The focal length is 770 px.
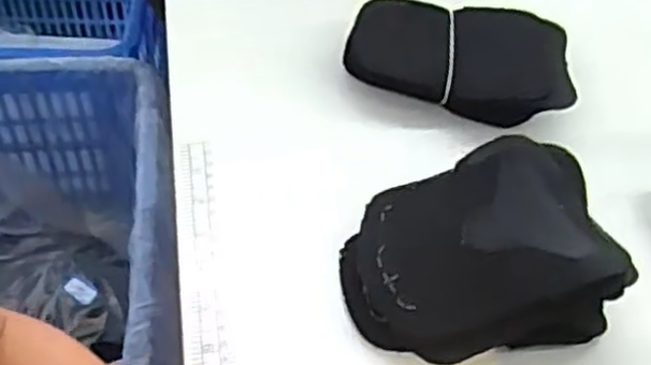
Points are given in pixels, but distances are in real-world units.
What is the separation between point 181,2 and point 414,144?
8.40 inches

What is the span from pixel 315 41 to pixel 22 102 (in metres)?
0.401

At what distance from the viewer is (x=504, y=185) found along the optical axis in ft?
1.412

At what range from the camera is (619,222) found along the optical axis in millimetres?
485

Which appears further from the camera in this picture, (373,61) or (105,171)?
(105,171)

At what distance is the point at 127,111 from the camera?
2.702 feet

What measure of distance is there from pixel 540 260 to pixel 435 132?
0.497 ft

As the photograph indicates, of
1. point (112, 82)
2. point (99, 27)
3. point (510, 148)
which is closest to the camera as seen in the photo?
point (510, 148)

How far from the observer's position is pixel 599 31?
1.985 ft

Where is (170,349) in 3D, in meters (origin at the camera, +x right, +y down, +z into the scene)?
(-0.122, 0.132, 0.602)

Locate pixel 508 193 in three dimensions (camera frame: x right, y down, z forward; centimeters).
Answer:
(10.2, 0.6, 42.5)

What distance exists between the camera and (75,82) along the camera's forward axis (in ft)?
2.635

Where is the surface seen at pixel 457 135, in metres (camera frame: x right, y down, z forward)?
(0.090, -0.032, 0.523)

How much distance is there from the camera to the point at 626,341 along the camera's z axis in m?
0.419

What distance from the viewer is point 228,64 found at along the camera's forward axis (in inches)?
21.90

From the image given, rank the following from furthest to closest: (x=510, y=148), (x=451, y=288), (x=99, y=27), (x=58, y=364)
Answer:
(x=99, y=27) > (x=510, y=148) > (x=451, y=288) > (x=58, y=364)

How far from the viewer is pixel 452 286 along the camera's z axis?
397mm

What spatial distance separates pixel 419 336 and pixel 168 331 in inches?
10.94

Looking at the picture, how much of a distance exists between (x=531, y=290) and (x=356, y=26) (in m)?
0.252

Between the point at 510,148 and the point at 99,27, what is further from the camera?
the point at 99,27

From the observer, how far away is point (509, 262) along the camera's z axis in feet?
1.306

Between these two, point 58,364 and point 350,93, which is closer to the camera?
point 58,364

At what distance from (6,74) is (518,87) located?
1.747 feet
